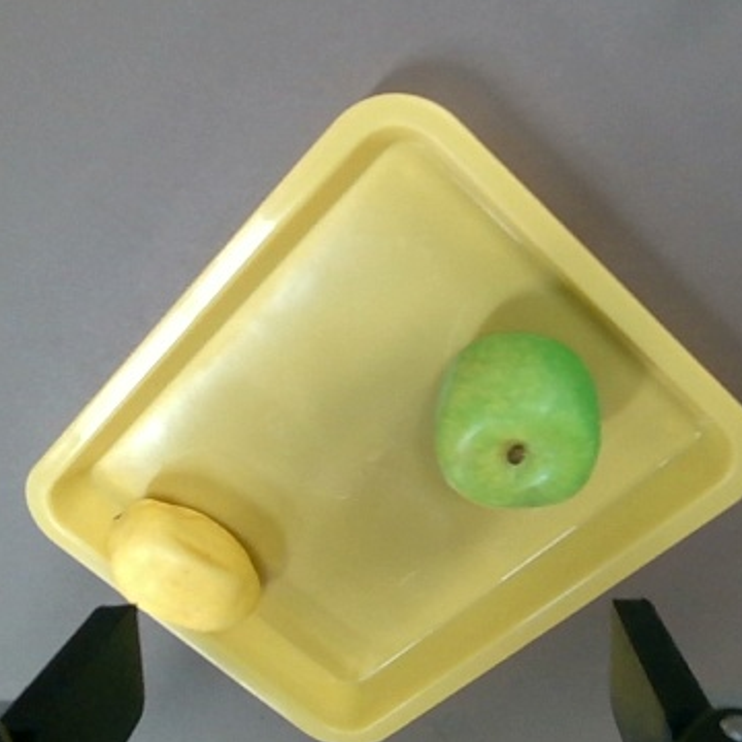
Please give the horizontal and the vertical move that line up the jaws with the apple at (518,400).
The move is 5.0 cm right and 0.7 cm up.
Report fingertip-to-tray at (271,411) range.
The fingertips are 28.2 cm from the tray.
